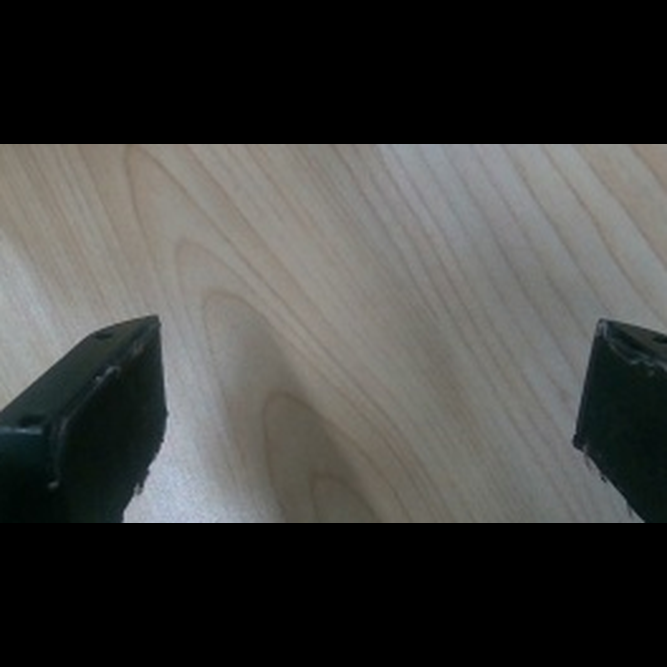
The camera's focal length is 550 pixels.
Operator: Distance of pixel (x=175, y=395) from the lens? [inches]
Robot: 5.2 inches
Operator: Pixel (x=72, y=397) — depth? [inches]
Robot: 2.7 inches
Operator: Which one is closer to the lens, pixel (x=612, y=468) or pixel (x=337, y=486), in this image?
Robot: Pixel (x=612, y=468)
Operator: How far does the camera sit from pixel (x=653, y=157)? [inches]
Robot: 5.6 inches
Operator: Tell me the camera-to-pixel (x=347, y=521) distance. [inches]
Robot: 5.1 inches
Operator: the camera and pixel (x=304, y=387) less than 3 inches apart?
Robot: No
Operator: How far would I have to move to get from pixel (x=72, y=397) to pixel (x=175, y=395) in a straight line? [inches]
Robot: 2.6 inches
